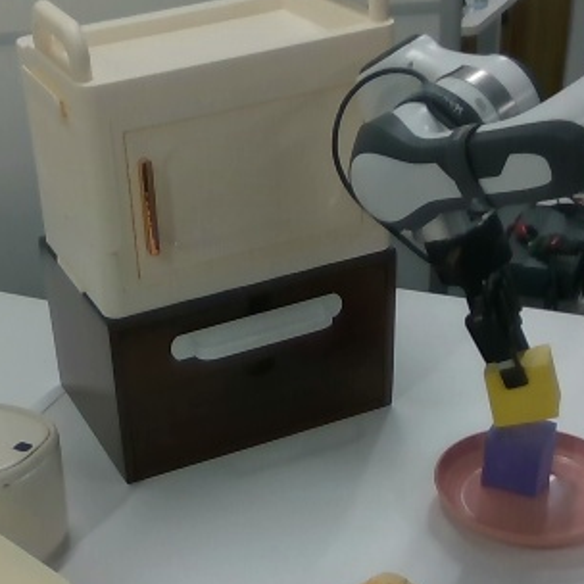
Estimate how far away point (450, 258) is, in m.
1.136
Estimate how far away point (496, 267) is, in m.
1.135
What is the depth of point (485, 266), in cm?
113.2
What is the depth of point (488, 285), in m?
1.151
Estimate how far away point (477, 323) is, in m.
1.129
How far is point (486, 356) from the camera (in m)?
1.154
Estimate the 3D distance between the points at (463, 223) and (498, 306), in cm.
10.1
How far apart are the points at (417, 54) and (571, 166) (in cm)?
26.2
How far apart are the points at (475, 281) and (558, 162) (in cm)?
29.9
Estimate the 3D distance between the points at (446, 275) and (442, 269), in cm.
0.7
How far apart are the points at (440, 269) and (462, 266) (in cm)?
2.5
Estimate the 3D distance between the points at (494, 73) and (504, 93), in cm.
2.1
